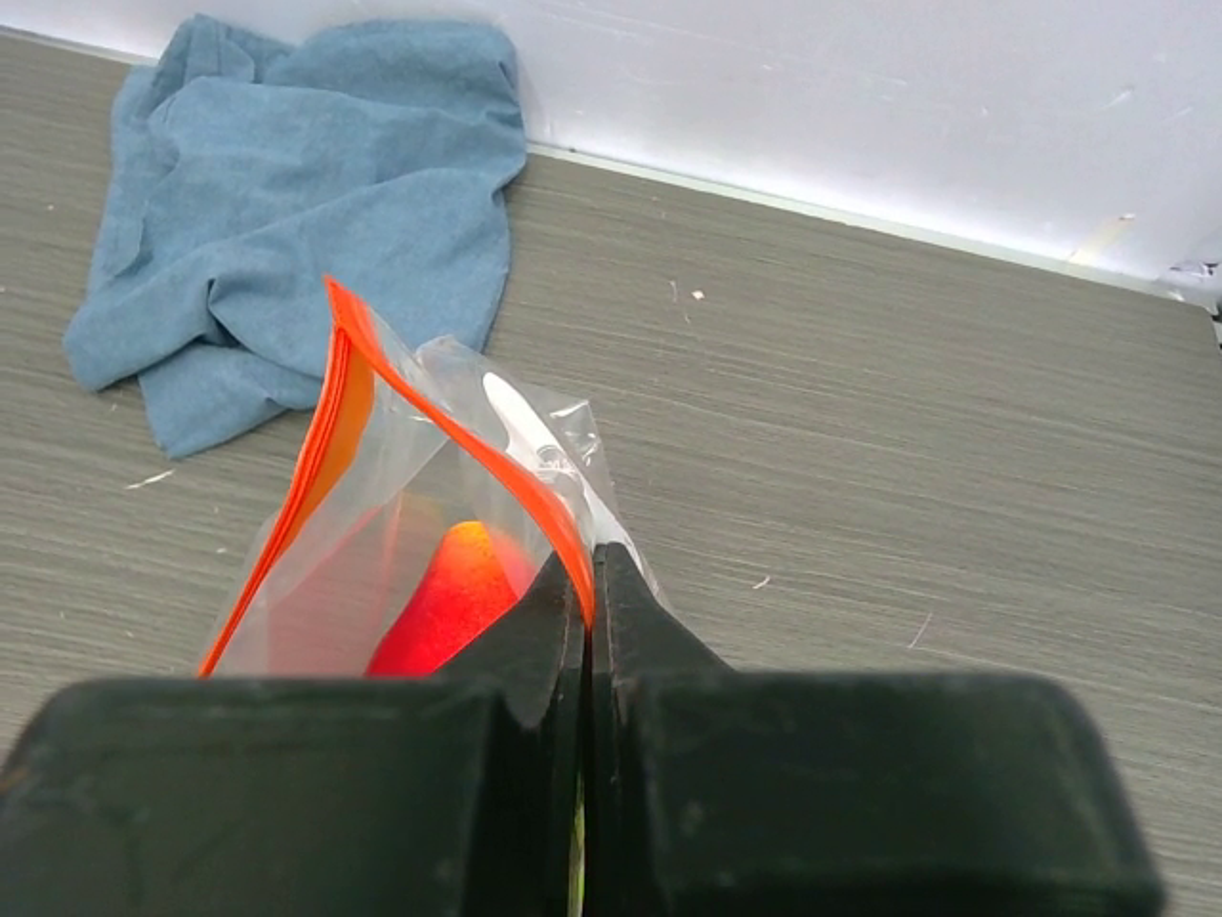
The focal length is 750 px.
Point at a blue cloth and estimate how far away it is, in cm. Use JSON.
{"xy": [354, 153], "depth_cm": 50.8}
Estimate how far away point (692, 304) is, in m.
0.514
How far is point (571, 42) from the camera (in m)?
0.528
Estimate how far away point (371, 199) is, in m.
0.488
